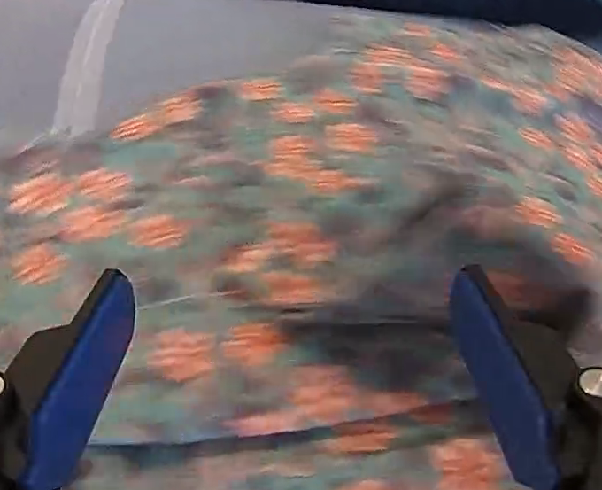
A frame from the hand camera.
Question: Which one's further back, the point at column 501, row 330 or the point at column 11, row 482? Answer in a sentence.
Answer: Comparing how far the point at column 501, row 330 and the point at column 11, row 482 are from the camera, the farther is the point at column 501, row 330.

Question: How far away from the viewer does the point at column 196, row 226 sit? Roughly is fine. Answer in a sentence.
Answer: In this image, the depth of the point at column 196, row 226 is roughly 210 mm.

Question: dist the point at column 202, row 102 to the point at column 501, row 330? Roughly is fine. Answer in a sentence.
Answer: From the point at column 202, row 102 to the point at column 501, row 330 it is 208 mm.

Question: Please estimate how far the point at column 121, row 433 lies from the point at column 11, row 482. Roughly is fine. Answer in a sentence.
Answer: The distance from the point at column 121, row 433 to the point at column 11, row 482 is 93 mm.

